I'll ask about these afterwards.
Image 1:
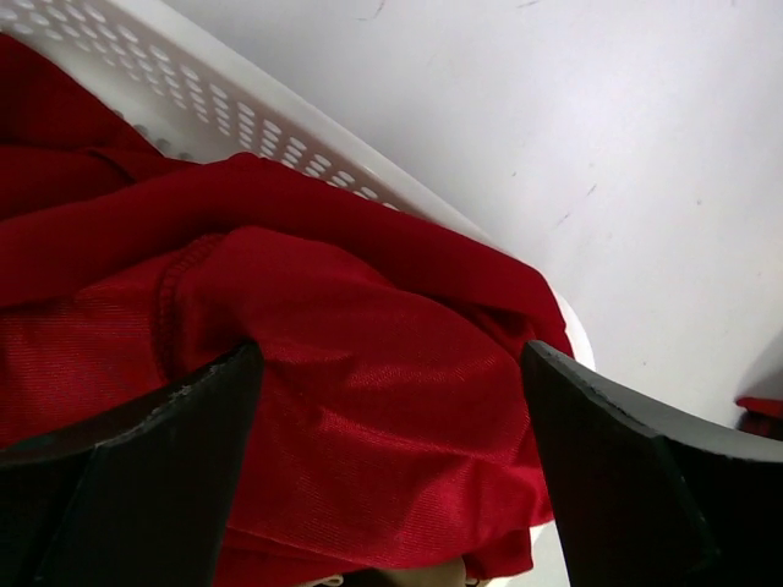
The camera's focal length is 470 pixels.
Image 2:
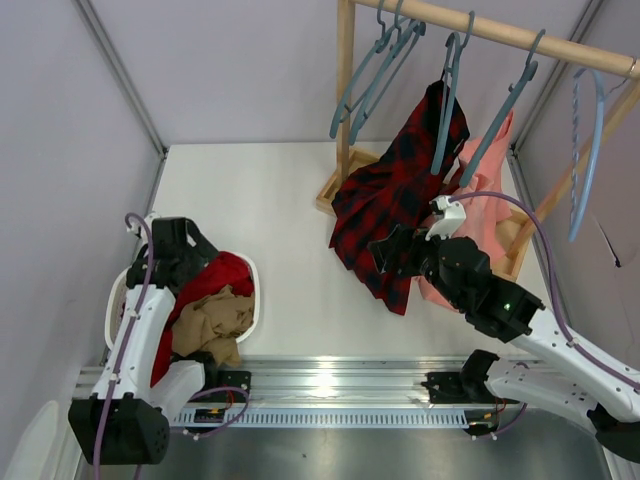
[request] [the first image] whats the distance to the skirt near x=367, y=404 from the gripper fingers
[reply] About 0.7 inches.
